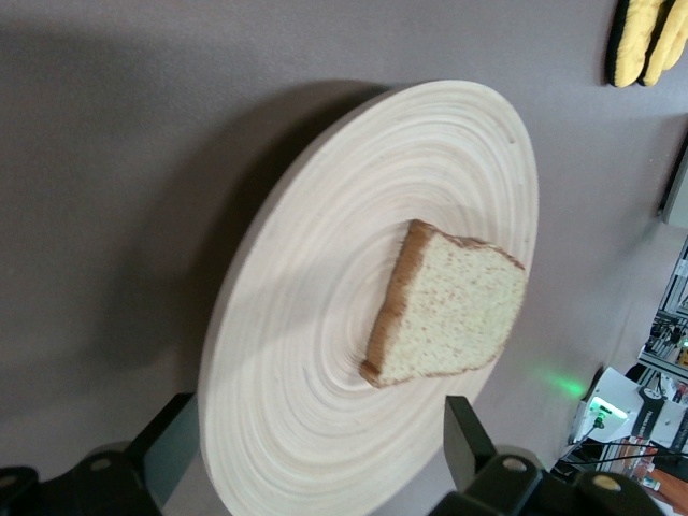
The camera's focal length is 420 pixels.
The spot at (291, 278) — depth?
Depth: 8.2 in.

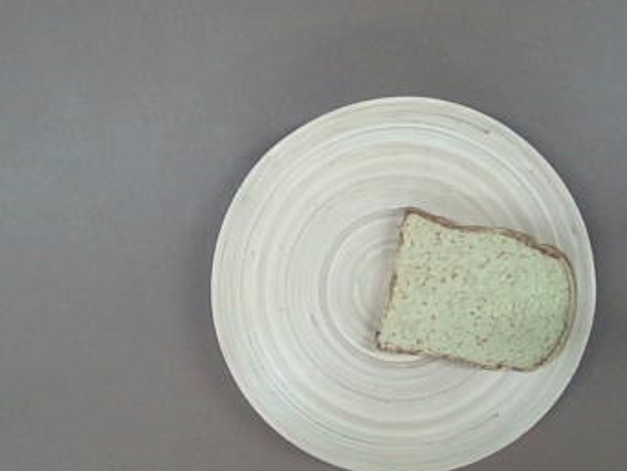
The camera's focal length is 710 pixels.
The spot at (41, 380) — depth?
Depth: 24.4 in.

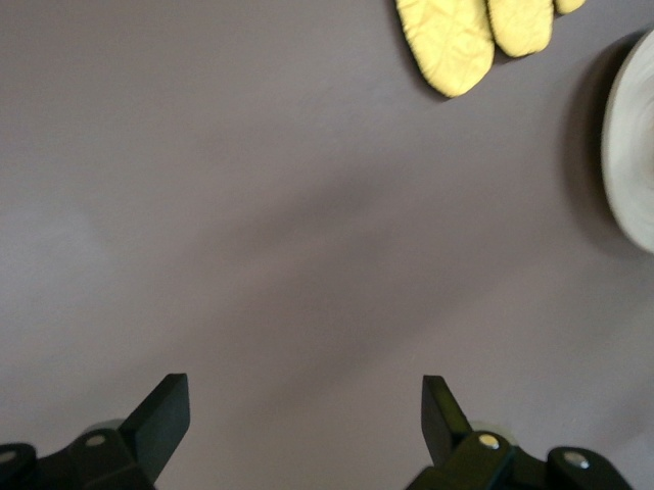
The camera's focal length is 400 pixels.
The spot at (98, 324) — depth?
Depth: 13.2 in.

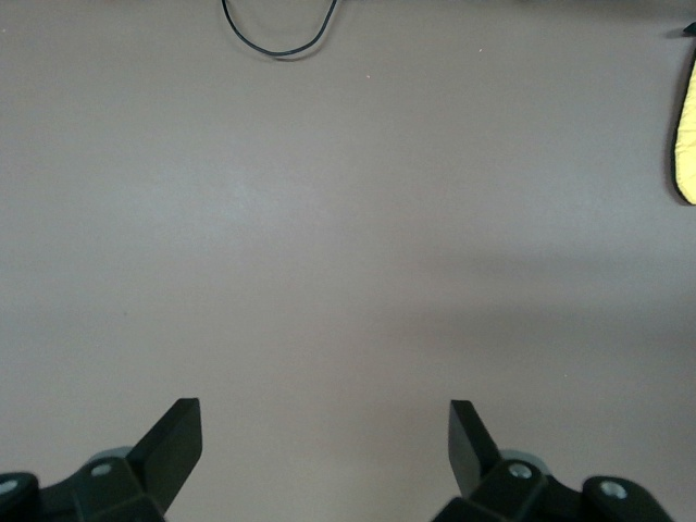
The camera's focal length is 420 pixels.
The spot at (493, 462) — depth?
Depth: 4.5 in.

